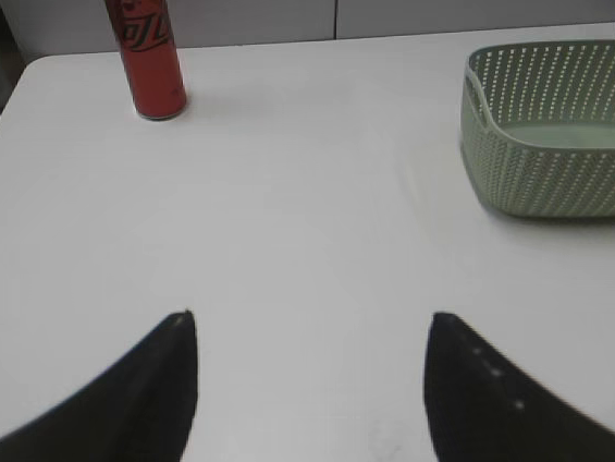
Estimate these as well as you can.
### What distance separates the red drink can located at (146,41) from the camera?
19.7 in

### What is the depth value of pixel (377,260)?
16.7 in

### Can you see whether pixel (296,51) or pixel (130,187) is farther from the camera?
Pixel (296,51)

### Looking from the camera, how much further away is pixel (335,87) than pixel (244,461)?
10.8 in

